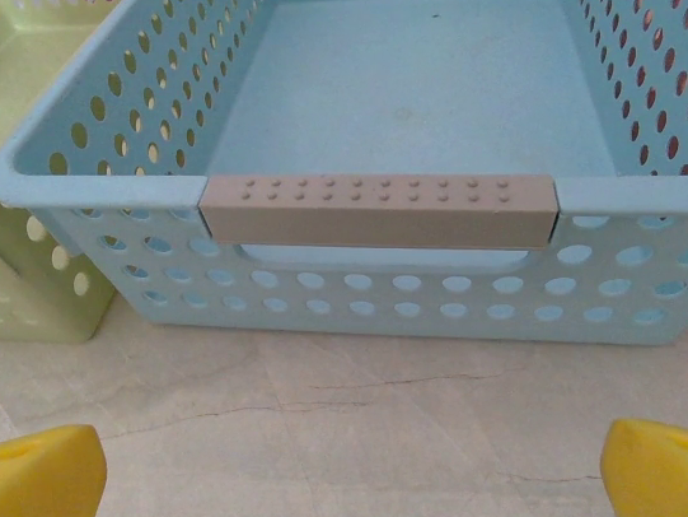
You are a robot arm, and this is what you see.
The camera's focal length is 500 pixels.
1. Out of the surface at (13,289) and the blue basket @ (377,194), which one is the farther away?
surface at (13,289)
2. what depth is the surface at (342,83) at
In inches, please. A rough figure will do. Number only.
11
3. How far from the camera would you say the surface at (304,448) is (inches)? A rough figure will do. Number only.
6
